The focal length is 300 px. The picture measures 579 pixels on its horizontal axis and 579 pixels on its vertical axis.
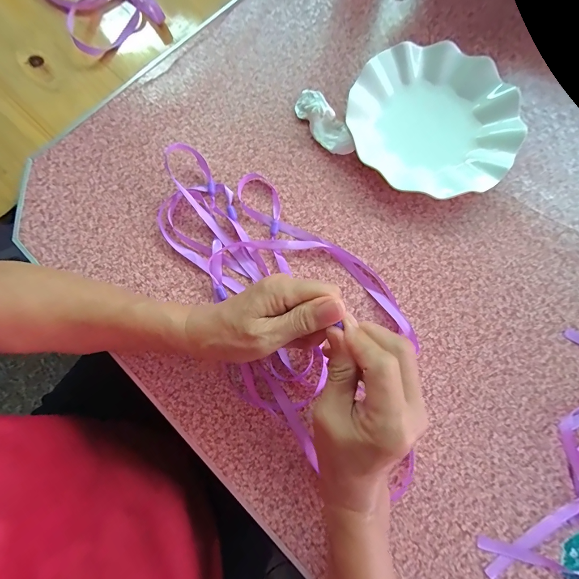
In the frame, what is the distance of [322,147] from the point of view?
1.123ft

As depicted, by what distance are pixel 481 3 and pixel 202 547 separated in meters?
0.692

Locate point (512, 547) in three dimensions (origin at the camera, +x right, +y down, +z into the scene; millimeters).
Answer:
(196, 227, 268)

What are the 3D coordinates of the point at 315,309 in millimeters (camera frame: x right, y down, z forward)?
(18, 14, 213)

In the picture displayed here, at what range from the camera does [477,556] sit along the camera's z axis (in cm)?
26.5

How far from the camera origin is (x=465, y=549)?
267 mm

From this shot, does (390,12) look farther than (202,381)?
Yes

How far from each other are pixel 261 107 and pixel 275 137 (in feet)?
0.144

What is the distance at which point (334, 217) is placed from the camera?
1.083ft

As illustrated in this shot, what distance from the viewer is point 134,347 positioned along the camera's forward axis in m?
0.275

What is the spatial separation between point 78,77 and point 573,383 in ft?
2.202

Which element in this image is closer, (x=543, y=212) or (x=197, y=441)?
(x=197, y=441)

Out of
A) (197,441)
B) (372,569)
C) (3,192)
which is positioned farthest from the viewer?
(3,192)

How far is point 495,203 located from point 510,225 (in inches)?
1.12

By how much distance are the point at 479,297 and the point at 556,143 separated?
0.205 m

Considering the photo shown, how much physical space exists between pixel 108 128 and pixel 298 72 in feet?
0.759

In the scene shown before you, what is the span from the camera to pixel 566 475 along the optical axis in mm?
279

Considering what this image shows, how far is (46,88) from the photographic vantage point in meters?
0.402

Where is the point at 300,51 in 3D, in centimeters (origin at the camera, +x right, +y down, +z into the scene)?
(1.3, -28.8, 36.8)

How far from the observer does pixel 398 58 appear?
1.115ft

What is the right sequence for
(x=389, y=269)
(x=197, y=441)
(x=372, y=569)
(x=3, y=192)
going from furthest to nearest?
1. (x=3, y=192)
2. (x=389, y=269)
3. (x=197, y=441)
4. (x=372, y=569)

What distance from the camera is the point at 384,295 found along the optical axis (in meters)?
0.312

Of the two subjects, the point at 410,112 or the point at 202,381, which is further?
the point at 410,112
